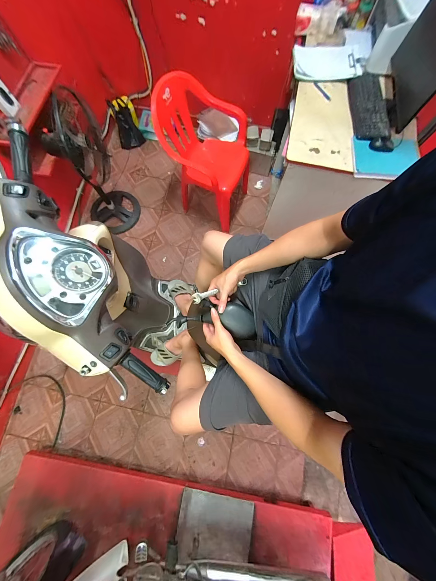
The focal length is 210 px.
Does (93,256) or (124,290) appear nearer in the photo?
(93,256)

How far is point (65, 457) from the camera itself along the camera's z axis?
4.196 ft

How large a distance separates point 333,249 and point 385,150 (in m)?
0.91

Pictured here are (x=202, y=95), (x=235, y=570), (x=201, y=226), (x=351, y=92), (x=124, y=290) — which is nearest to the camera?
(x=124, y=290)

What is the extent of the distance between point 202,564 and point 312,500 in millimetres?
785

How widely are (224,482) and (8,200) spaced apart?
5.533 feet

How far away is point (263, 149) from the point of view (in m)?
1.66

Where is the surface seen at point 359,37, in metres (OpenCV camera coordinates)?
(0.772, -1.379, 1.148)

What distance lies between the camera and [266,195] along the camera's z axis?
179.5cm

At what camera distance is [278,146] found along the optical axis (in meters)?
1.67

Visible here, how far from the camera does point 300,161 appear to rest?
974 millimetres

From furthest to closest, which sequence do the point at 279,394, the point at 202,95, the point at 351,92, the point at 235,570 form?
1. the point at 202,95
2. the point at 351,92
3. the point at 235,570
4. the point at 279,394

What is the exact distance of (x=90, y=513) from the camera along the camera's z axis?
47.15 inches

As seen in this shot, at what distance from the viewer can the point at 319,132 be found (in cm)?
98.3

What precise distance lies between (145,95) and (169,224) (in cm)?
129.7

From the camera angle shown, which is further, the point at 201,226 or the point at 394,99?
the point at 201,226

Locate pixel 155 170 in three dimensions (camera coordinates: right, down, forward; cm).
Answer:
(-56.8, -108.9, 190.8)

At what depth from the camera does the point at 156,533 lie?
114.1cm

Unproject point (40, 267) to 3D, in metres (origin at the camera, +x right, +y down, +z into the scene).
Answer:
(-0.345, -0.044, 0.410)

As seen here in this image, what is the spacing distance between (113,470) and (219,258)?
4.742 ft

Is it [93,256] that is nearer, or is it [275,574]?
[93,256]

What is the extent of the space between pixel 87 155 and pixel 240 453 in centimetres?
207.8

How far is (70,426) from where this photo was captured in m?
1.34
